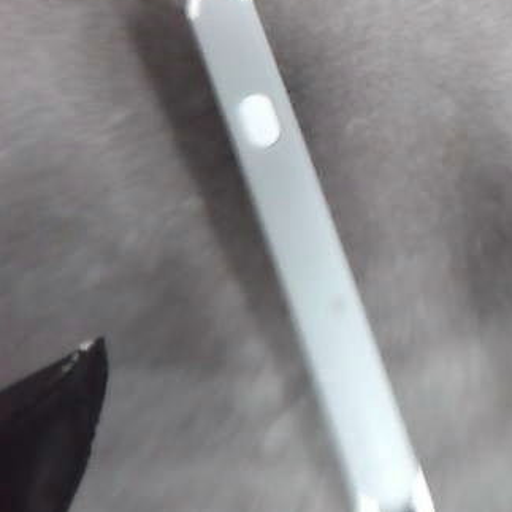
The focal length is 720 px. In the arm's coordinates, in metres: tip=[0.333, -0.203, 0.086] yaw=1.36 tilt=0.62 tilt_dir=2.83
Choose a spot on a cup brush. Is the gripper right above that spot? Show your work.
Cup brush: pixel (292, 232)
Going straight down, the gripper lands at: (337, 376)
Gap right in the picture: about -0.012 m
Gap up in the picture: about 0.039 m
Picture right, in the arm's axes = (cos(yaw), sin(yaw)) = (cos(1.36), sin(1.36)) = (0.209, 0.978)
Picture up, in the arm's axes = (-sin(yaw), cos(yaw)) = (-0.978, 0.209)
Move = gap right * picture right + gap up * picture up = -0.012 * (0.209, 0.978) + 0.039 * (-0.978, 0.209) = (-0.041, -0.004) m
New position = tip + move = (0.333, -0.203) + (-0.041, -0.004) = (0.292, -0.207) m
Distance to move = sqrt((-0.041)^2 + (-0.004)^2) = 0.041 m
Lined up (within 0.02 m)? 0.041 >= 0.02, so no
